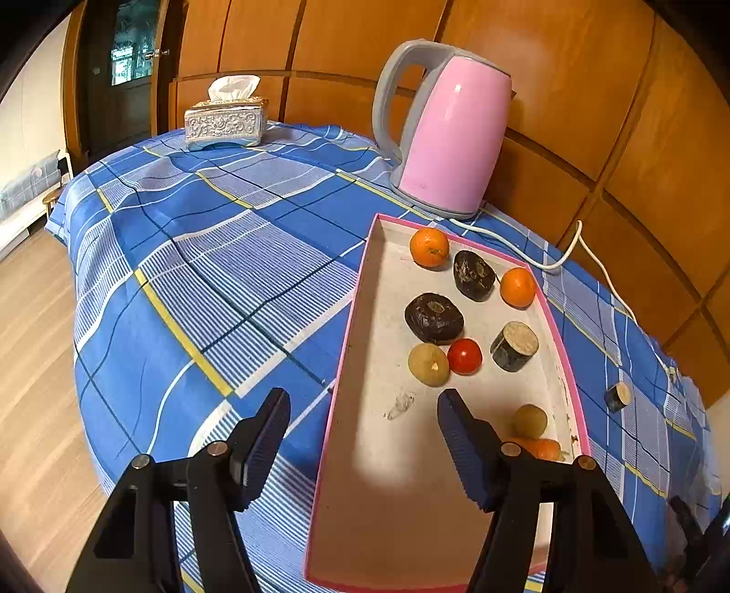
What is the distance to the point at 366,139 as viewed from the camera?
53.6cm

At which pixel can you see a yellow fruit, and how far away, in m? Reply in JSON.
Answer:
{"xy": [428, 363], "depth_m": 0.173}

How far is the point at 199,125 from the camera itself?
385mm

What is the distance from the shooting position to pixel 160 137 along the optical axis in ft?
1.553

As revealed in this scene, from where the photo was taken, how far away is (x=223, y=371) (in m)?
0.161

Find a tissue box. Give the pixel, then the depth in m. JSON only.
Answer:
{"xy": [225, 120], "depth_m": 0.397}

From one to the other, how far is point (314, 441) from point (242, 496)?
3.49 inches

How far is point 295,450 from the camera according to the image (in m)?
0.140

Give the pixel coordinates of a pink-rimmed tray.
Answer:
(365, 283)

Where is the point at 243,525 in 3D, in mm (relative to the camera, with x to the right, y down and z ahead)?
(-69, 121, 119)

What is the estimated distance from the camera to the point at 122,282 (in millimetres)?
188

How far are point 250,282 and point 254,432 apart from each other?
0.526 feet

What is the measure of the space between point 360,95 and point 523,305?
0.567 m

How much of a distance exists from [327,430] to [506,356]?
0.152 metres

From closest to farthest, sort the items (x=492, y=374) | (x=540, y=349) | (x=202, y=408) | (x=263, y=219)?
(x=202, y=408) < (x=492, y=374) < (x=540, y=349) < (x=263, y=219)

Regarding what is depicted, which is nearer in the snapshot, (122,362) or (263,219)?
(122,362)

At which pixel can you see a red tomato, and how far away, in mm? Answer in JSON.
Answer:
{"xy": [464, 356], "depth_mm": 184}

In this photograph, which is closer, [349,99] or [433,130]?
[433,130]

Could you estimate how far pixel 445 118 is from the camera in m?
0.270

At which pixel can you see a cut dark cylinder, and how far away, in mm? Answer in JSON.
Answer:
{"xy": [514, 345], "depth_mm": 193}

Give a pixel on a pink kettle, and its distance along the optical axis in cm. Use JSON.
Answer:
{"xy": [446, 137], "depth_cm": 28.5}

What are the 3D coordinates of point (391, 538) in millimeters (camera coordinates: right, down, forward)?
(15, 119, 116)

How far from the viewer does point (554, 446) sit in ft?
0.470
